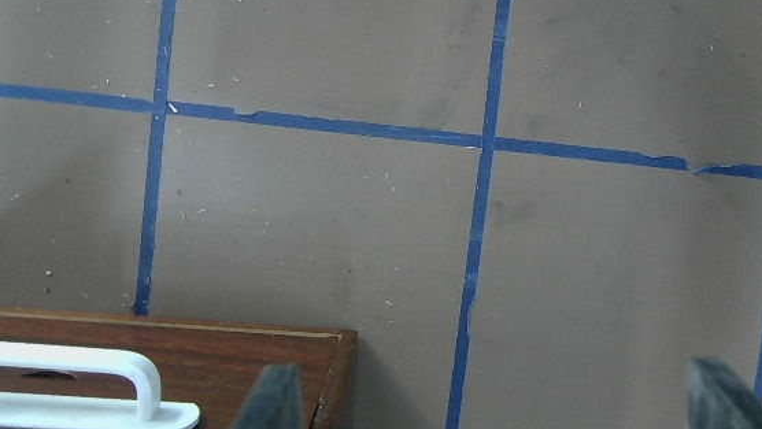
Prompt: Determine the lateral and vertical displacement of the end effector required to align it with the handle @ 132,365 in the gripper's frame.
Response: Left: 185 millimeters and down: 83 millimeters

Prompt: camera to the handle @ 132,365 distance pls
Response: Around 352 millimeters

